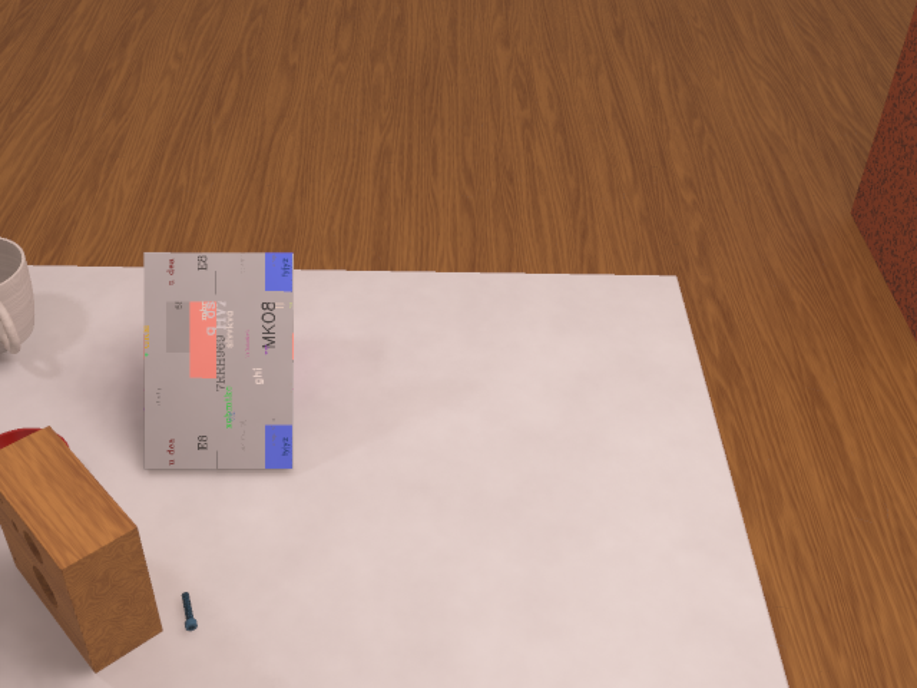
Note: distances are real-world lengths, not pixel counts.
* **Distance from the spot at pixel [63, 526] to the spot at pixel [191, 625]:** 13.6 centimetres
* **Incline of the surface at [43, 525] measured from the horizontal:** 0 degrees
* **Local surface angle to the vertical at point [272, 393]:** 39 degrees
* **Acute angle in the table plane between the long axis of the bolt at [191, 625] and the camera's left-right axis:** 71 degrees
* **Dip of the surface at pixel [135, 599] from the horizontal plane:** 90 degrees
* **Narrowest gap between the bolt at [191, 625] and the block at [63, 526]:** 1.6 centimetres
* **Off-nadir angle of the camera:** 49 degrees
